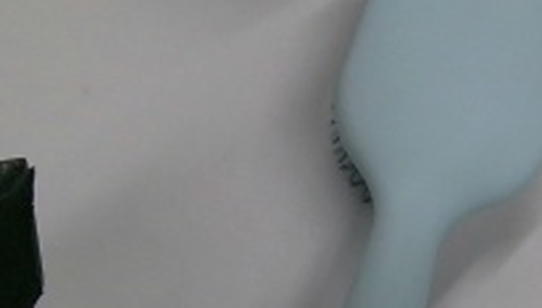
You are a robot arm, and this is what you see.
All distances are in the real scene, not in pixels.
Please determine how far apart the spot at <6, 82> and the spot at <130, 188> are.
66 mm
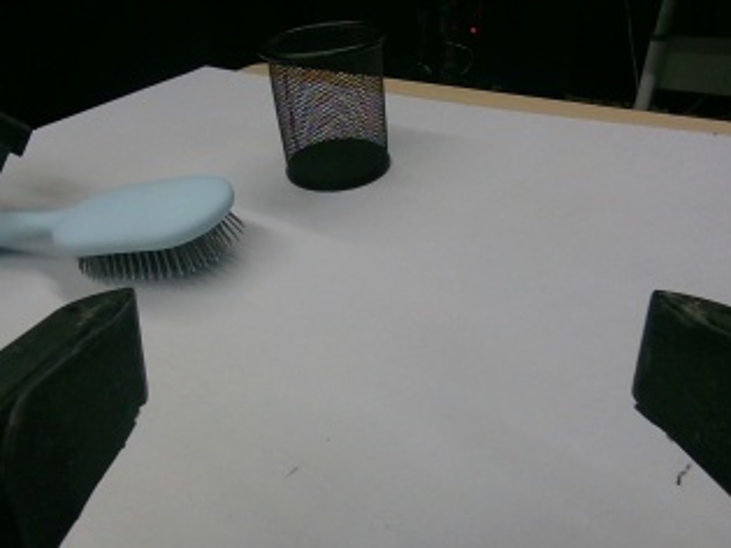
Please determine how far apart the spot at <393, 261> and the spot at <446, 521> are.
154 mm
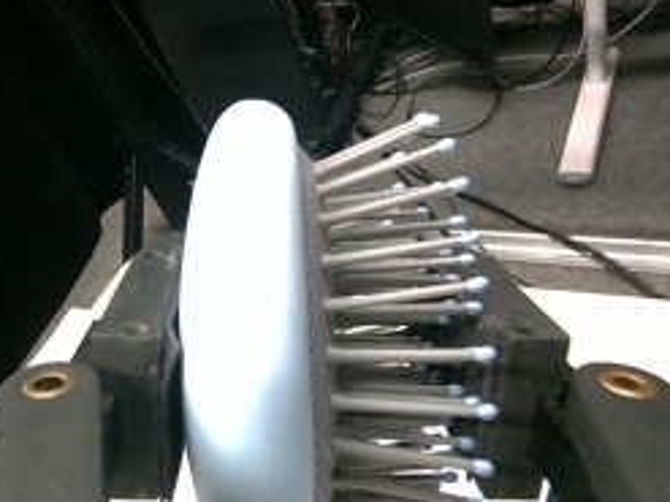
Please determine how far apart the spot at <348, 351> and the spot at <299, 4> are.
1705 mm
